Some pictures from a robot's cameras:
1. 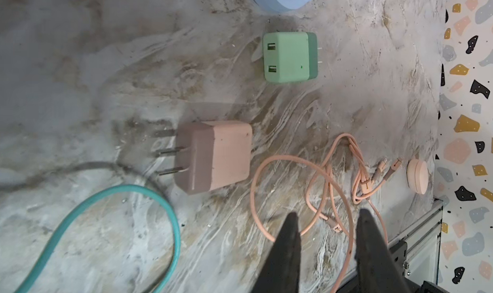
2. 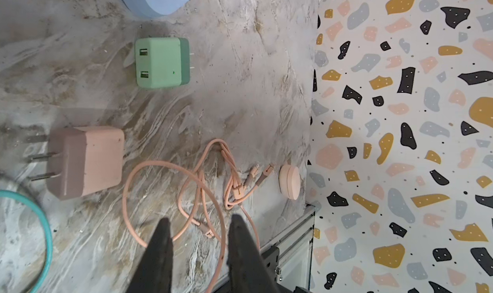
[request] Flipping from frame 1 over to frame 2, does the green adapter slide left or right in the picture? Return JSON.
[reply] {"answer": "left"}
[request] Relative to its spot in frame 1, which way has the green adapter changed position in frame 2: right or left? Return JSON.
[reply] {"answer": "left"}
